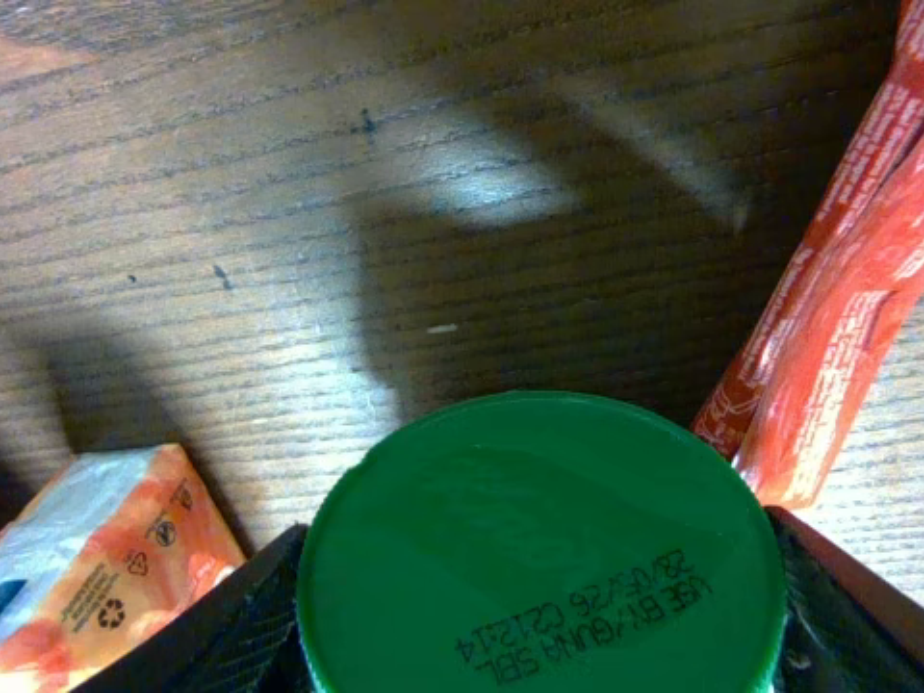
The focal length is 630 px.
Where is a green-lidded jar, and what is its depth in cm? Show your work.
Pixel: (541, 557)
Endpoints: (307, 542), (774, 542)
Size in the image = 774 - 307 = 467 px
Physical size ≈ 5.9 cm
Depth = focal length · physical size / size in the image = 630 · 5.9 / 467 = 8.0 cm
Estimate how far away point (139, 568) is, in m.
0.11
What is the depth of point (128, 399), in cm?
12.3
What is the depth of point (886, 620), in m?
0.06
